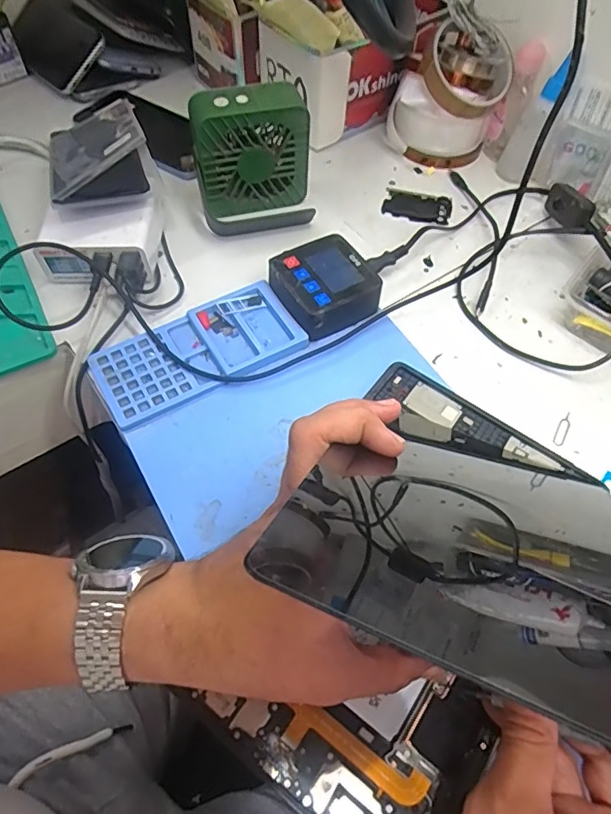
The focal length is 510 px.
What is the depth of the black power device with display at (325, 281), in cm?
40.3
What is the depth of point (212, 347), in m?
0.371
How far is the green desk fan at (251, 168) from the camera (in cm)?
44.1
